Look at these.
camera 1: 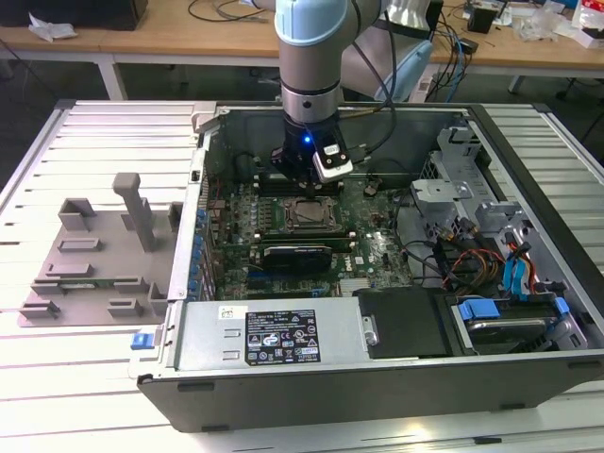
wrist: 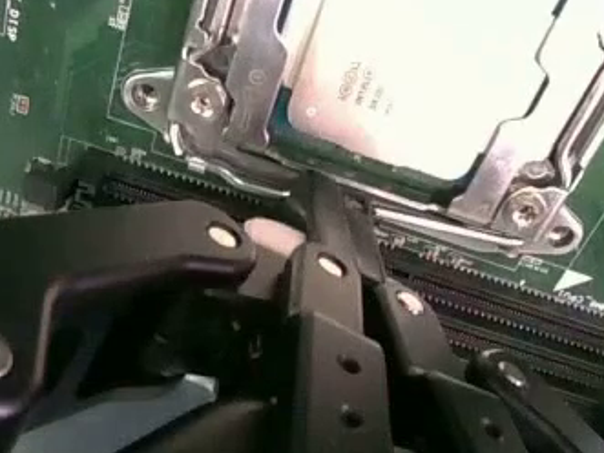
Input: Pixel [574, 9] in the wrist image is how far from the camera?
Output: Estimated at 13.2 centimetres.
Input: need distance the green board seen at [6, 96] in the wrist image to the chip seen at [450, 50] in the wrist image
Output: 9.3 centimetres or so.
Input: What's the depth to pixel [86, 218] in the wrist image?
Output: About 9.8 centimetres from the camera.
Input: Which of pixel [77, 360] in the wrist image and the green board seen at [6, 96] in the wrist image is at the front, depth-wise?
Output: Pixel [77, 360] in the wrist image is closer to the camera.
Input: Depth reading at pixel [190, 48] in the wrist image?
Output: I'd say 14.1 centimetres.
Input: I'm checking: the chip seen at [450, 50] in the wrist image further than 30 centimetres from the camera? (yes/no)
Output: No
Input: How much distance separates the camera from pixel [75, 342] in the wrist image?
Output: Approximately 9.2 centimetres.
